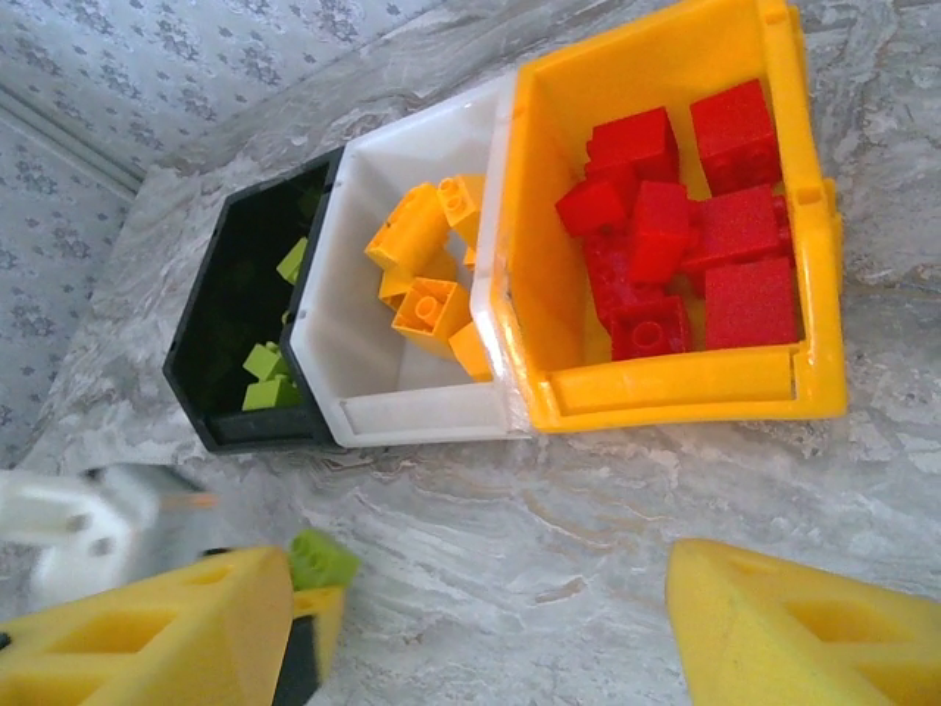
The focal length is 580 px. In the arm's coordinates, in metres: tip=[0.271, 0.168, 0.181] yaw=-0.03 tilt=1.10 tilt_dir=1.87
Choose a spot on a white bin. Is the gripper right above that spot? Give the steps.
White bin: pixel (419, 403)
Going straight down, the gripper lands at: (720, 644)
Gap right in the image ~ -0.106 m
Gap up in the image ~ 0.110 m
Image right, in the arm's axes = (cos(yaw), sin(yaw)) = (cos(-0.03), sin(-0.03)) = (1.000, -0.030)
Image up, in the arm's axes = (-sin(yaw), cos(yaw)) = (0.030, 1.000)
Move = gap right * image right + gap up * image up = -0.106 * (1.000, -0.030) + 0.110 * (0.030, 1.000) = (-0.103, 0.113) m
Target = tip + move = (0.271, 0.168) + (-0.103, 0.113) = (0.168, 0.281) m
Distance to move = sqrt((-0.103)**2 + 0.113**2) = 0.153 m
Lined up (within 0.02 m)? 0.153 >= 0.02, so no
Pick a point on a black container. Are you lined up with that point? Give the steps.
Black container: pixel (240, 297)
Going straight down, the gripper lands at: (720, 644)
Gap right in the image ~ -0.261 m
Gap up in the image ~ 0.233 m
Image right, in the arm's axes = (cos(yaw), sin(yaw)) = (cos(-0.03), sin(-0.03)) = (1.000, -0.030)
Image up, in the arm's axes = (-sin(yaw), cos(yaw)) = (0.030, 1.000)
Move = gap right * image right + gap up * image up = -0.261 * (1.000, -0.030) + 0.233 * (0.030, 1.000) = (-0.254, 0.241) m
Target = tip + move = (0.271, 0.168) + (-0.254, 0.241) = (0.017, 0.409) m
Distance to move = sqrt((-0.254)**2 + 0.241**2) = 0.350 m
Lined up (within 0.02 m)? 0.350 >= 0.02, so no
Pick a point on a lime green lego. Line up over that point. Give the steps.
Lime green lego: pixel (321, 565)
Going straight down, the gripper lands at: (720, 644)
Gap right in the image ~ -0.174 m
Gap up in the image ~ 0.044 m
Image right, in the arm's axes = (cos(yaw), sin(yaw)) = (cos(-0.03), sin(-0.03)) = (1.000, -0.030)
Image up, in the arm's axes = (-sin(yaw), cos(yaw)) = (0.030, 1.000)
Move = gap right * image right + gap up * image up = -0.174 * (1.000, -0.030) + 0.044 * (0.030, 1.000) = (-0.173, 0.049) m
Target = tip + move = (0.271, 0.168) + (-0.173, 0.049) = (0.098, 0.217) m
Distance to move = sqrt((-0.173)**2 + 0.049**2) = 0.180 m
Lined up before the move (within 0.02 m)? 0.180 >= 0.02, so no
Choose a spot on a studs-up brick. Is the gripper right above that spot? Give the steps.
Studs-up brick: pixel (732, 124)
Going straight down, the gripper lands at: (720, 644)
Gap right in the image ~ 0.064 m
Gap up in the image ~ 0.208 m
Image right, in the arm's axes = (cos(yaw), sin(yaw)) = (cos(-0.03), sin(-0.03)) = (1.000, -0.030)
Image up, in the arm's axes = (-sin(yaw), cos(yaw)) = (0.030, 1.000)
Move = gap right * image right + gap up * image up = 0.064 * (1.000, -0.030) + 0.208 * (0.030, 1.000) = (0.070, 0.206) m
Target = tip + move = (0.271, 0.168) + (0.070, 0.206) = (0.341, 0.374) m
Distance to move = sqrt(0.070**2 + 0.206**2) = 0.218 m
Lined up (within 0.02 m)? 0.218 >= 0.02, so no
